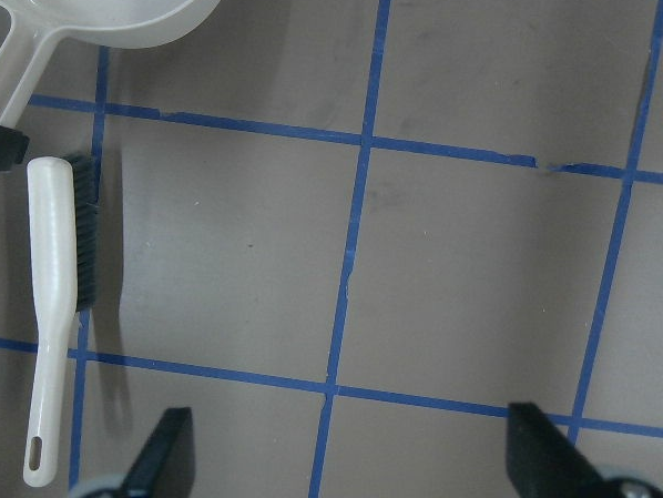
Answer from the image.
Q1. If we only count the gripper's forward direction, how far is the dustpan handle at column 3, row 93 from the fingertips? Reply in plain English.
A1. The dustpan handle at column 3, row 93 lies ahead of the gripper tips, along the gripper axis, by 20.7 centimeters.

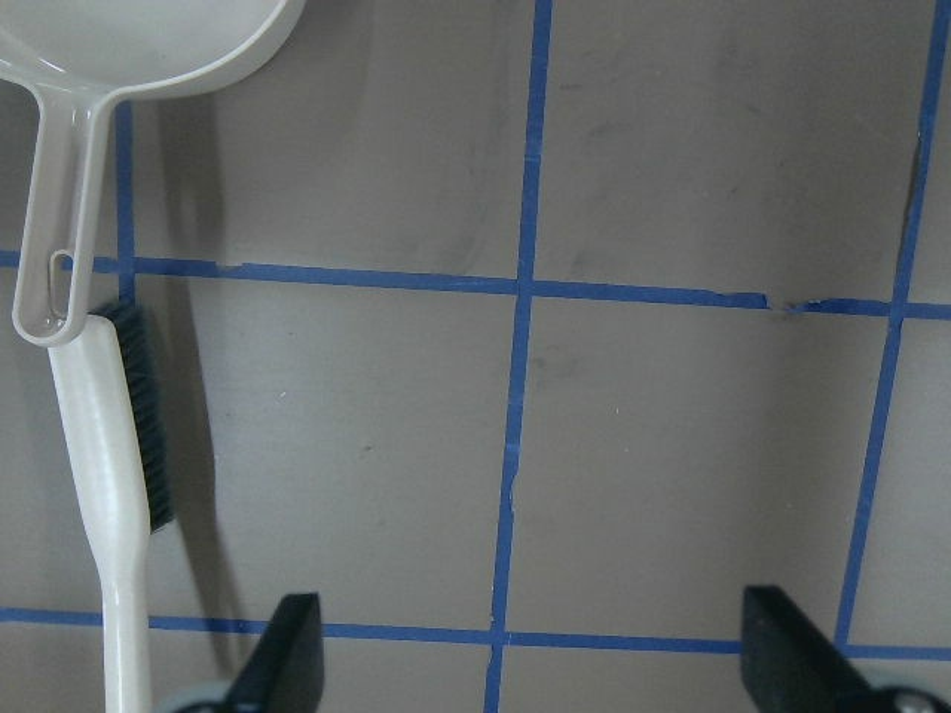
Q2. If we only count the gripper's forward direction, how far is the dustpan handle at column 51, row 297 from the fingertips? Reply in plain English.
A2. The dustpan handle at column 51, row 297 lies ahead of the gripper tips, along the gripper axis, by 19.6 centimeters.

